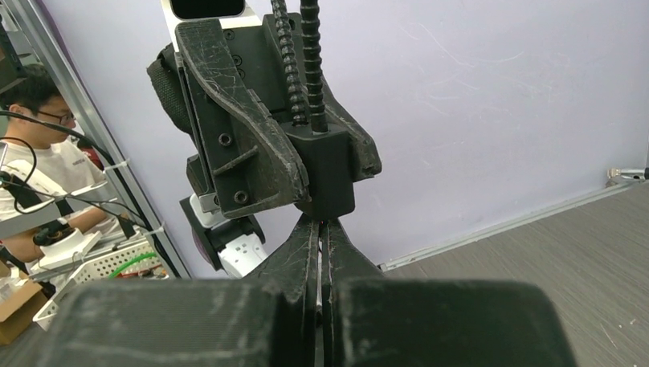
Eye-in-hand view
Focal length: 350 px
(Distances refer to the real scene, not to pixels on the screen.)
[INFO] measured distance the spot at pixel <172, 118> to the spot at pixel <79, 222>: 115 cm
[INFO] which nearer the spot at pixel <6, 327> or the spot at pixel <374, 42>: the spot at pixel <374, 42>
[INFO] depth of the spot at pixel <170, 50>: 25 cm
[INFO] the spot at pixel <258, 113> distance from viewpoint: 13 cm
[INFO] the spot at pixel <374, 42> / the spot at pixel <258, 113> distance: 51 cm
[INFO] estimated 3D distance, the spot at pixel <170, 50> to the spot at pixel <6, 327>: 304 cm
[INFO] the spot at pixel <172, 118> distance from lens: 26 cm
